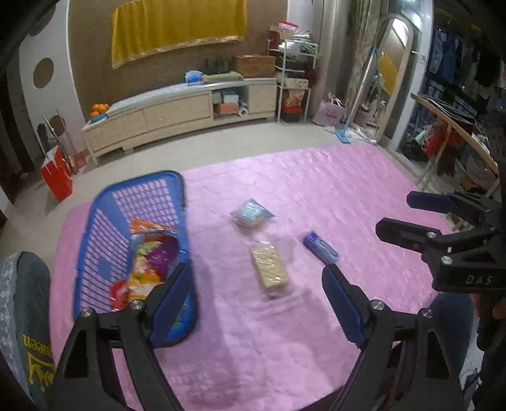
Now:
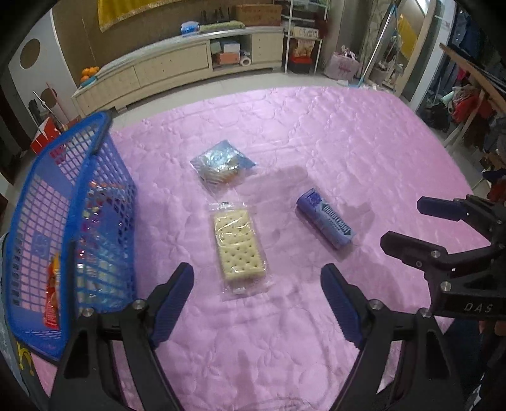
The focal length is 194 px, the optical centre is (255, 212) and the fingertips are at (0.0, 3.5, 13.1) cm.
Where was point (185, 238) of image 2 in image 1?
[233, 265]
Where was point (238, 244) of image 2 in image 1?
[271, 266]
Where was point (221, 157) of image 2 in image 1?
[253, 211]
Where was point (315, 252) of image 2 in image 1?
[317, 269]
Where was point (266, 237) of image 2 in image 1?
[286, 262]
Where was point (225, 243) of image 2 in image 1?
[262, 265]
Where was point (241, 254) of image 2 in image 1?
[273, 272]
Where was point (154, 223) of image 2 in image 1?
[207, 255]
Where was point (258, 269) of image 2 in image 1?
[285, 281]
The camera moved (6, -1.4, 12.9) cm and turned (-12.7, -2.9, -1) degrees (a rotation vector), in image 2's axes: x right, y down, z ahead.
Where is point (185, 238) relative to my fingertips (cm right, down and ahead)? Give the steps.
Same point in image 1: (233, 265)
Lens distortion: small
Without the rotation = (233, 265) rotated by (12.7, 2.9, 1) degrees = (243, 220)
Parallax in x = 243 - 185 = 58 px
Pixels from centre = 243 - 255 = -12 px
Depth = (focal length · move right - pixels from centre · move ahead) / parallax = (194 · 6 - (-12) · 12.9) / 58 = (1164 - (-154.8)) / 58 = 1318.8 / 58 = 22.7 cm
Right of the camera ≈ -8.7 cm
Down from the camera ≈ 3.3 cm
From the fingertips = (right, down, depth) - fingertips = (-8.7, 3.3, 22.7) - (0.0, 3.5, 13.1) = (-8.7, -0.2, 9.6) cm
If I closed now, would that point be between the fingertips? no
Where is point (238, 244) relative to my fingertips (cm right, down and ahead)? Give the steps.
Same point in image 1: (271, 266)
Lens distortion: small
Without the rotation = (271, 266) rotated by (12.7, 2.9, 1) degrees = (280, 222)
Parallax in x = 280 - 238 = 42 px
Pixels from centre = 280 - 255 = 25 px
Depth = (focal length · move right - pixels from centre · move ahead) / parallax = (194 · 6 - 25 · 12.9) / 42 = (1164 - 322.5) / 42 = 841.5 / 42 = 20.0 cm
Right of the camera = (x - centre x) · depth / focal length = (238 - 255) · 20.0 / 194 = -1.8 cm
Down from the camera = (y - centre y) · depth / focal length = (244 - 212) · 20.0 / 194 = 3.3 cm
From the fingertips = (right, down, depth) - fingertips = (-1.8, 3.3, 20.0) - (0.0, 3.5, 13.1) = (-1.8, -0.2, 6.9) cm
If I closed now, would that point be between the fingertips? no
